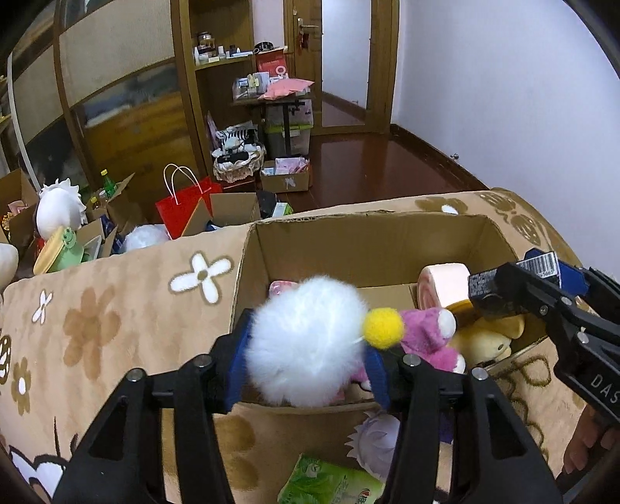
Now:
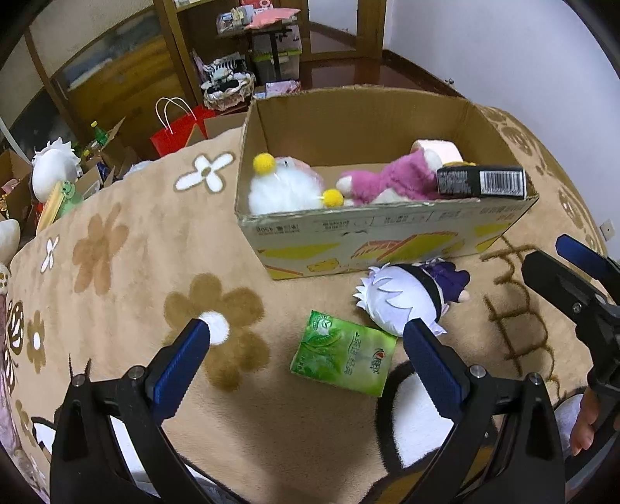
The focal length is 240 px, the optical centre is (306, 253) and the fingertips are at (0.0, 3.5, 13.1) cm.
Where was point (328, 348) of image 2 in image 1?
[315, 488]
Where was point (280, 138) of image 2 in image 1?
[281, 263]
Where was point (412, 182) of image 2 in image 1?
[420, 346]
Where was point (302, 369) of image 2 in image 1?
[289, 503]
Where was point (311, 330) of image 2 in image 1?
[300, 473]
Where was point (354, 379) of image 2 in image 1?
out of view
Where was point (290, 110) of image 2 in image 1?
[293, 235]
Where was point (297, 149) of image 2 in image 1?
[299, 273]
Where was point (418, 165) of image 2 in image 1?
[430, 332]
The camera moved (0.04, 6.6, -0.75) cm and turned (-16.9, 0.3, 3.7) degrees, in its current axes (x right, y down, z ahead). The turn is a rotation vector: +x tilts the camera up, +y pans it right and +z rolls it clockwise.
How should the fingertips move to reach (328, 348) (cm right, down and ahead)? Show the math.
Same point in image 1: (315, 488)
Lens distortion: too large to triangulate
Depth by eye ≈ 17.1 cm
Right of the camera ≈ 1.6 cm
Down from the camera ≈ 7.2 cm
From the fingertips = (right, down, depth) − fingertips = (1.6, 7.2, 17.1) − (0.0, 3.5, 13.1) = (1.6, 3.7, 4.0) cm
Between the fingers? no
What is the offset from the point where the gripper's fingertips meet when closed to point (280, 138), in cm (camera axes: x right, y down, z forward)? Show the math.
Same point in image 1: (281, 263)
Lens distortion: too large to triangulate
Depth by eye ≈ 23.7 cm
Right of the camera ≈ -2.9 cm
Down from the camera ≈ -12.4 cm
From the fingertips = (right, down, depth) − fingertips = (-2.9, -12.4, 23.7) − (0.0, 3.5, 13.1) = (-2.9, -15.9, 10.6) cm
Between the fingers? no
